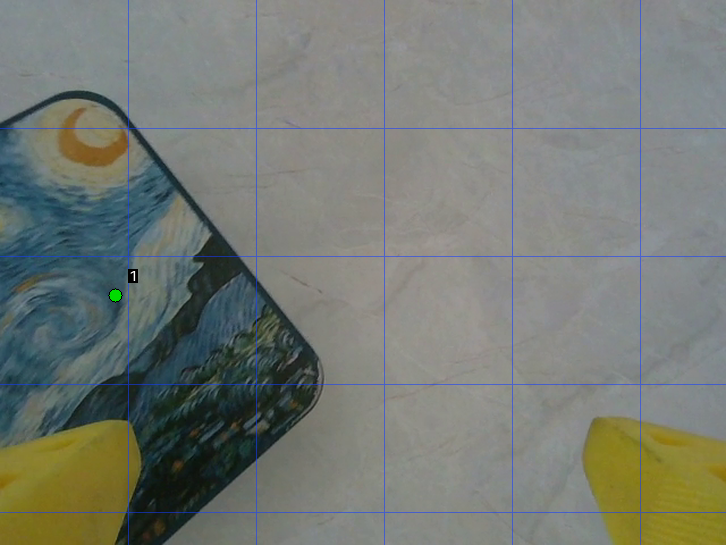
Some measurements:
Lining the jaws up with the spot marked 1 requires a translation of 74 millimeters to the left and 8 millimeters up.
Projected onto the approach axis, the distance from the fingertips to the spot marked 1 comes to 50 millimeters.
